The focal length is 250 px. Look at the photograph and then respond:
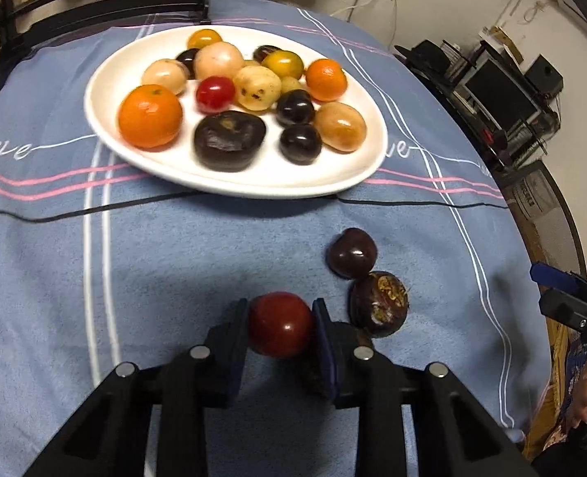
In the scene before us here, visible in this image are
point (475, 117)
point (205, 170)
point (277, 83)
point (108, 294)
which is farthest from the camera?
point (475, 117)

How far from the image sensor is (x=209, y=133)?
13.3 centimetres

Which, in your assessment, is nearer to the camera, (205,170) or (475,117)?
(205,170)

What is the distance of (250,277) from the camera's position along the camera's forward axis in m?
0.138

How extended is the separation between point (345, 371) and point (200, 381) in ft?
0.150

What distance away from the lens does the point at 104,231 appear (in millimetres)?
116

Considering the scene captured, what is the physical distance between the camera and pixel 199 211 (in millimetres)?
143

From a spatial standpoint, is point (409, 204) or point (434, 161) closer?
point (409, 204)

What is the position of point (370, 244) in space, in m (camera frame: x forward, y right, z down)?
(0.150, 0.047, 0.004)

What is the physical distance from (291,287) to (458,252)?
17.5cm

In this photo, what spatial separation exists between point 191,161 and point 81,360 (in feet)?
0.442

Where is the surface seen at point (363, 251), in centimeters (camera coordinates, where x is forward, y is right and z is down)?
(14.6, 4.2, 0.7)

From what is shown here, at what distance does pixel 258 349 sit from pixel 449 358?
15.3 centimetres

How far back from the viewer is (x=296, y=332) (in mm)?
104

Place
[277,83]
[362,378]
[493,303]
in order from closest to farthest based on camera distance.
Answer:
[362,378], [277,83], [493,303]

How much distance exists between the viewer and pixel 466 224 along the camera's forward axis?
0.758ft

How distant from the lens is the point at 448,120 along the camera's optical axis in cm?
35.4

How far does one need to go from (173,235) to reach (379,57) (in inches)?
18.70

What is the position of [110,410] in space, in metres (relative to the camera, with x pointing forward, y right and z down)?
(0.042, -0.048, 0.046)

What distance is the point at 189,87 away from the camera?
18.1 centimetres

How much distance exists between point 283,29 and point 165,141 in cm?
32.8

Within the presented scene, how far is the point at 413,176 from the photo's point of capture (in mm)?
229

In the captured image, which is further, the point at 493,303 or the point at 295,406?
the point at 493,303
